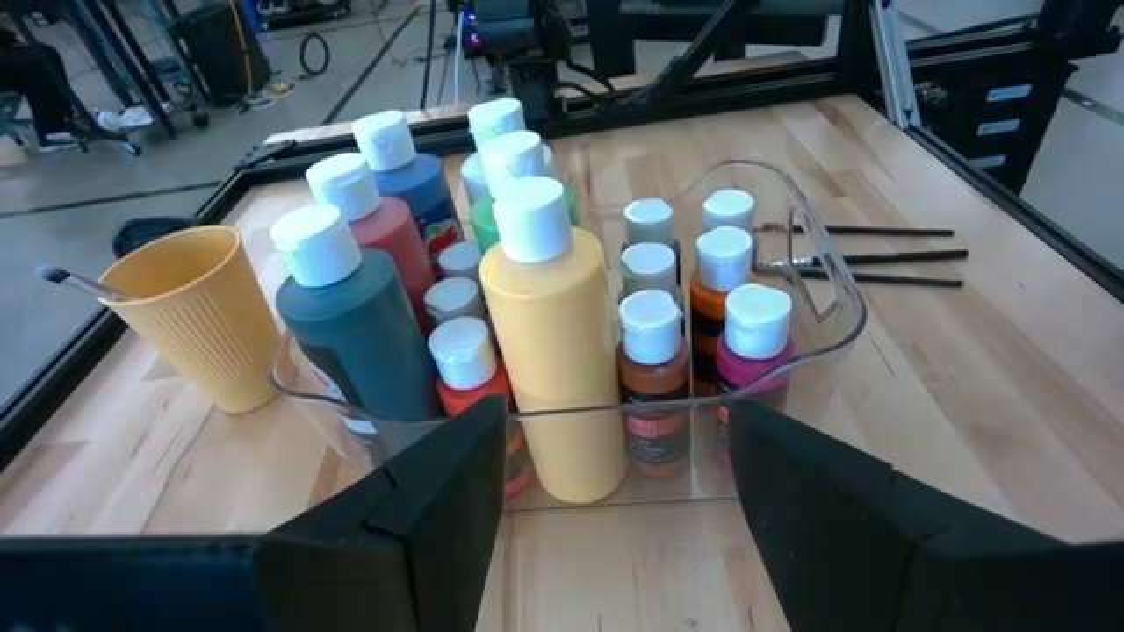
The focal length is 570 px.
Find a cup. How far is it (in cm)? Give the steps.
Position in the image: (201, 315)
Edge pixels: (158, 239), (228, 411)
Span in pixels = √((228 - 158)² + (411 - 239)²) = 186 px
True span ≈ 11.9 cm
Distance from the camera = focal length × true span / span in pixels = 570 × 11.9 / 186 = 36.5 cm
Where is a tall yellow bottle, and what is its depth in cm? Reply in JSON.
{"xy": [545, 278], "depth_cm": 20.6}
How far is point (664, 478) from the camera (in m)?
0.27
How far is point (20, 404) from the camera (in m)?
0.40
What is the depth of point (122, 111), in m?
3.57
